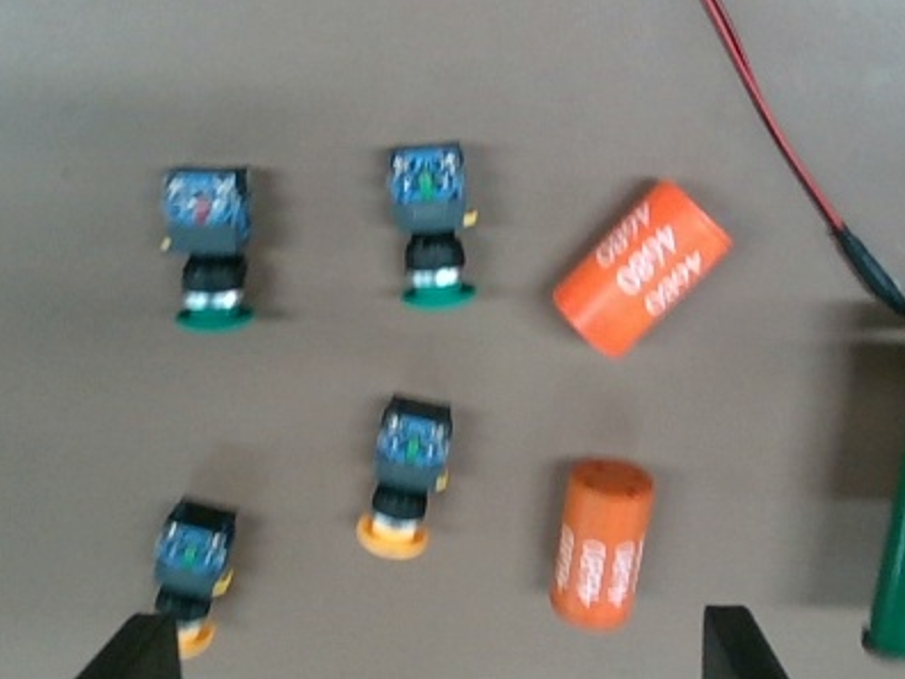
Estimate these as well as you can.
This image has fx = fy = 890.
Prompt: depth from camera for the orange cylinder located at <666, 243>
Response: Roughly 16.1 inches.

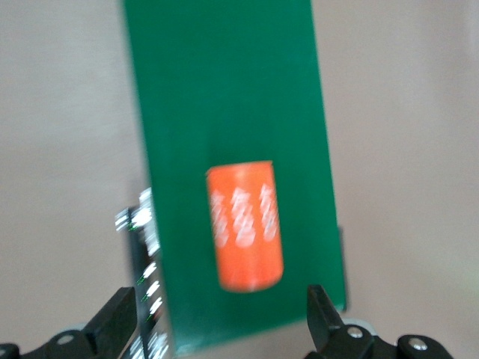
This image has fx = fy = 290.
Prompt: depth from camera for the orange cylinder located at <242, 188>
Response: Roughly 7.2 inches.

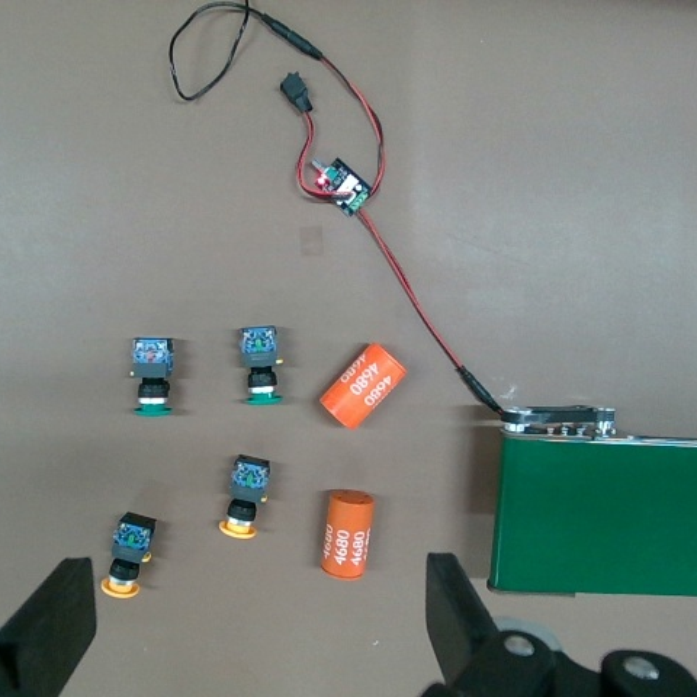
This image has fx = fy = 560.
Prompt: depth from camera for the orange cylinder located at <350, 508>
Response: Roughly 21.9 inches.

